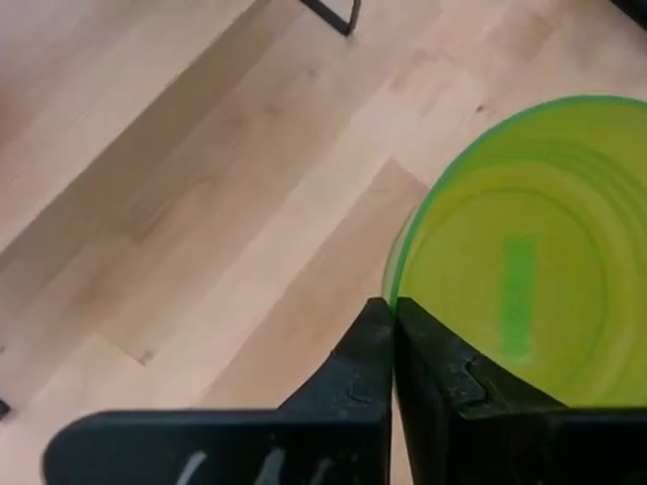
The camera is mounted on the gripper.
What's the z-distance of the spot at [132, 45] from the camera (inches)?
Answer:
8
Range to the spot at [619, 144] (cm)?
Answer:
13
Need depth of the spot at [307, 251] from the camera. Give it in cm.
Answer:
35
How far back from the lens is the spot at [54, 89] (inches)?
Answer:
8
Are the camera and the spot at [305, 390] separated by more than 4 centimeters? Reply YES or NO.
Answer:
YES.
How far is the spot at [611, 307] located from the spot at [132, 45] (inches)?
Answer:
9
